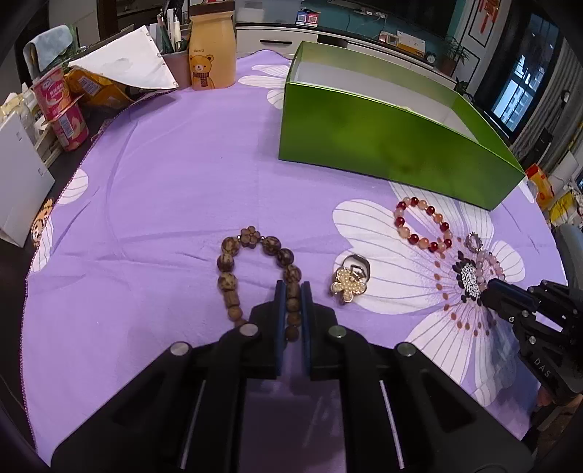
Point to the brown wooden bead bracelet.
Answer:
(233, 269)

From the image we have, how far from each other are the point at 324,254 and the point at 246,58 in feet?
1.38

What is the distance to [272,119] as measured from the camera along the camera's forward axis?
225mm

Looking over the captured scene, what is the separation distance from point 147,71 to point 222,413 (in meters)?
0.36

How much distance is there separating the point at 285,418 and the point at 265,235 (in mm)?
116

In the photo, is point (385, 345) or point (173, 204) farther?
point (173, 204)

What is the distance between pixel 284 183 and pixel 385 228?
0.09m

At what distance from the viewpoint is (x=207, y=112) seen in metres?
0.22

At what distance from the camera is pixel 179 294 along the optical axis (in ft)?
0.39

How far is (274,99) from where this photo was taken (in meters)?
0.25

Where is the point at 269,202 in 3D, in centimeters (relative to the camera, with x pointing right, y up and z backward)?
(-1.7, 2.0, -16.3)

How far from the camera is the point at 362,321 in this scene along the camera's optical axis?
12.4 centimetres

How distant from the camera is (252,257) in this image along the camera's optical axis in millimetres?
138

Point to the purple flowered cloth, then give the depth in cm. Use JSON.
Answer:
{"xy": [164, 204], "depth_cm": 15.1}

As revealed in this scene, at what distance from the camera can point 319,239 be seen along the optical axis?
152 mm

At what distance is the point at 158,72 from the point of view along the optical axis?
206mm

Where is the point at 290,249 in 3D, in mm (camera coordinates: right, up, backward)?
(0, -12, -145)

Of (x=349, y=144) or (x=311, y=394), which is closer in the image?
(x=311, y=394)

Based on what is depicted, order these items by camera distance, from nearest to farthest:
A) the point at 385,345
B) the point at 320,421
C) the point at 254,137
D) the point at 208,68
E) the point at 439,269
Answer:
1. the point at 320,421
2. the point at 385,345
3. the point at 439,269
4. the point at 254,137
5. the point at 208,68
